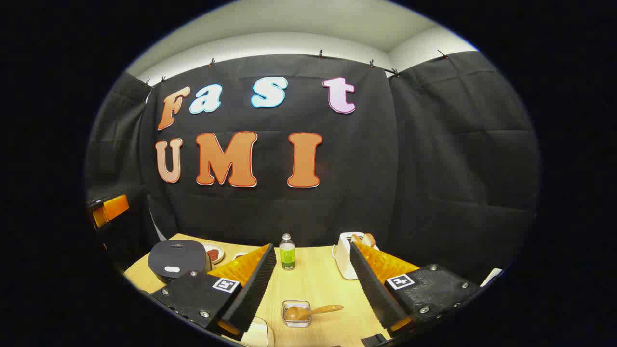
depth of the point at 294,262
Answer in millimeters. 556 mm.
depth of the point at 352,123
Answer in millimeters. 779 mm.
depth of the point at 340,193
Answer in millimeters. 802 mm.
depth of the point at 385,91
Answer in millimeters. 805 mm.
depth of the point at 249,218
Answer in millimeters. 767 mm.
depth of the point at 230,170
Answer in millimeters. 733 mm.
